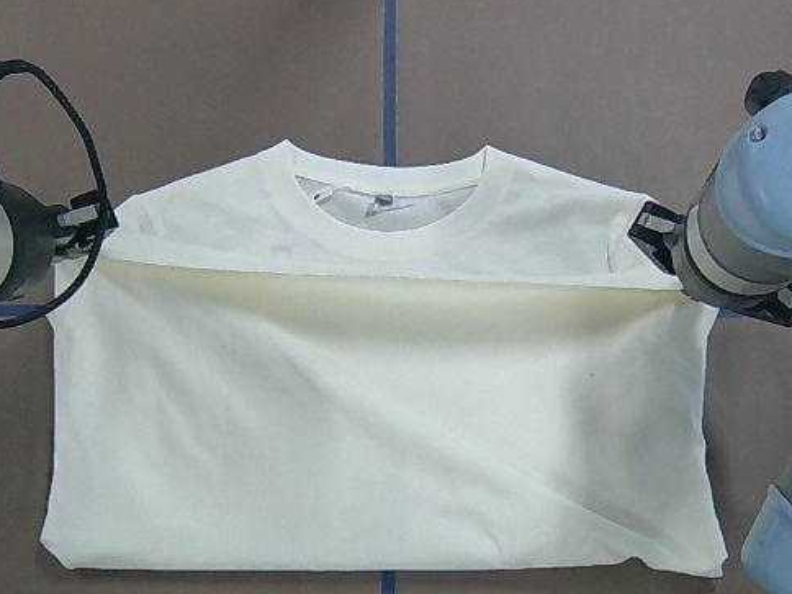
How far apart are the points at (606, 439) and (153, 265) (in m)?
0.36
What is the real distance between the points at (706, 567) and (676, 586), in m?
0.03
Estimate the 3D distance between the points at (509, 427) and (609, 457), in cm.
7.7
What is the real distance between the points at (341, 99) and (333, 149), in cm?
5.4
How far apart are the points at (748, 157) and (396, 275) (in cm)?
38.9
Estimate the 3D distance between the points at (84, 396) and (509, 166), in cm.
38.6
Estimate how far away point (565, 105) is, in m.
0.97
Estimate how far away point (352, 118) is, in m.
0.97
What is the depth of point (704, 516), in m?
0.82
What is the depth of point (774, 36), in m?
1.00
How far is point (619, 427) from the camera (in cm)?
84.0
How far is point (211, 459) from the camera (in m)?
0.84
